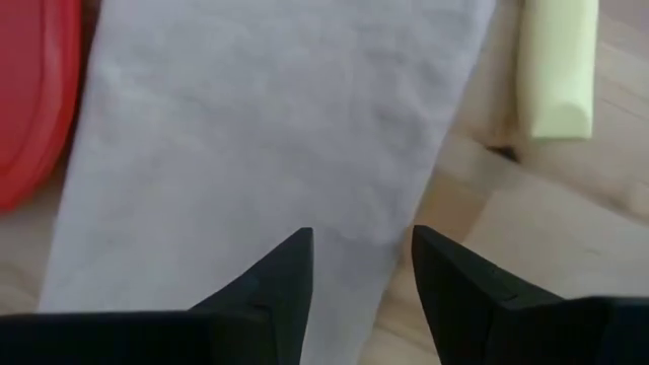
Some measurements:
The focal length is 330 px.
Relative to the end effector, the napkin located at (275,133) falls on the left.
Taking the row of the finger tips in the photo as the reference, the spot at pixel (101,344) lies below it.
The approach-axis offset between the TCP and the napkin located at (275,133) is 2.0 centimeters.
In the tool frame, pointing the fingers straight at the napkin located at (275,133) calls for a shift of 3.1 centimeters to the left and 3.1 centimeters up.
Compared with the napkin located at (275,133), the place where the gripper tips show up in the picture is lower.
